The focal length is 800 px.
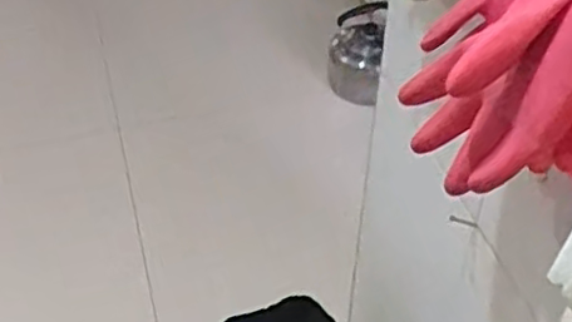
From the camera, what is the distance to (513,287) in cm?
71.5

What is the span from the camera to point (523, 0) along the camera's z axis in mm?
508

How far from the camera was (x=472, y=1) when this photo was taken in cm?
56.3

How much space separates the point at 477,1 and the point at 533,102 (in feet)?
0.316

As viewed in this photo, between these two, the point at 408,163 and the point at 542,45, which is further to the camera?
the point at 408,163

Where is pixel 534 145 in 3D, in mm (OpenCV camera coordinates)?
(162, -10, 517)

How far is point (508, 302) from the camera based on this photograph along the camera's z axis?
728 mm

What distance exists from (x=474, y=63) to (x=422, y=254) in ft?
1.962

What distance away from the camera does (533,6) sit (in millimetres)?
492

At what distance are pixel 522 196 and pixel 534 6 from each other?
236 mm

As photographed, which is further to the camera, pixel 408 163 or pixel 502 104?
pixel 408 163

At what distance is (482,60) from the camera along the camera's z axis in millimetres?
510

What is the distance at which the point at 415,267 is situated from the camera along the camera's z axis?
1083 mm

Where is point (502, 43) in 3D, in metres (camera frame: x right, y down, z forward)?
(0.137, -0.075, 0.500)

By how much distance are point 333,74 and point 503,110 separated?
57.99 inches

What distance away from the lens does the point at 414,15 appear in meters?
0.838

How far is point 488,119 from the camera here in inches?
21.32

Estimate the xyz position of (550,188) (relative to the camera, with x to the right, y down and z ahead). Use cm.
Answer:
(21.6, 2.3, 65.3)

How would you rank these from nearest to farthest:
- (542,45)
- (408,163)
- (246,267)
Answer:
(542,45) → (408,163) → (246,267)

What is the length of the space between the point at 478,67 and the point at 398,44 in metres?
0.375

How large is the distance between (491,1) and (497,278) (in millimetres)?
290

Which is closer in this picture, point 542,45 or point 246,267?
point 542,45

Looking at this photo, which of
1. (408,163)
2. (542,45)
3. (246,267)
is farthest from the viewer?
(246,267)
